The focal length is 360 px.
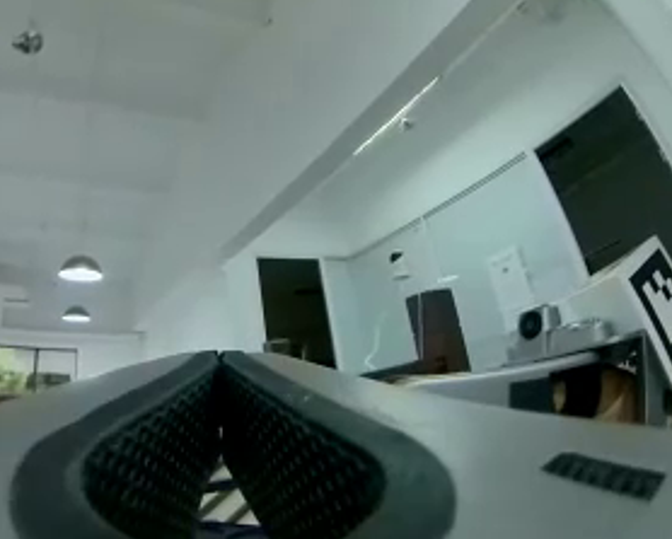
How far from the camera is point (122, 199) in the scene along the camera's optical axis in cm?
462.3

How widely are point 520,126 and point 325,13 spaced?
88.32 inches

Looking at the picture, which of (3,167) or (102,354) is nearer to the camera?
(3,167)

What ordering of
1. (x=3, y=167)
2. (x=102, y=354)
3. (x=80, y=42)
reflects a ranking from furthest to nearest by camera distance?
(x=102, y=354) > (x=3, y=167) > (x=80, y=42)

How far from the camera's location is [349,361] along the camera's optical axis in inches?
189.80

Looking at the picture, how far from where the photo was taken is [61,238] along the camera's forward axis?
16.260 feet

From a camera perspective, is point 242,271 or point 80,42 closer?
point 80,42

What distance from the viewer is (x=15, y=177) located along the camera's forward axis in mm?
3430

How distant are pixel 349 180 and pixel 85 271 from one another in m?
3.656

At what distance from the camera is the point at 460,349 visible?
166.5cm

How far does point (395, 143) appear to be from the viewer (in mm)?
4426

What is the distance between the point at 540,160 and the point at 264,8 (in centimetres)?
284.4

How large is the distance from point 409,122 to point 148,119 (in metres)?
2.812

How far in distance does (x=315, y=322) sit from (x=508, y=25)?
4044mm

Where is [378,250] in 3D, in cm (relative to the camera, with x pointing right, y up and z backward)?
(54.0, 23.9, -483.8)

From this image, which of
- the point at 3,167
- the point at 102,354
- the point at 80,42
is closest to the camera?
the point at 80,42

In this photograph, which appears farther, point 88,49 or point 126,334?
point 126,334

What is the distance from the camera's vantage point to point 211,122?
3.651 metres

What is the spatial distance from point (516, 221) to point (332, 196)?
2.602m

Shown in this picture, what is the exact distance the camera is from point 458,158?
3852mm

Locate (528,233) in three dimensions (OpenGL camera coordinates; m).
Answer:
(1.781, 0.270, -3.425)

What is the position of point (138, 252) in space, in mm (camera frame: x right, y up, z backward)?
(-3543, 193, -6042)

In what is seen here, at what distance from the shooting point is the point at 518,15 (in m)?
3.066
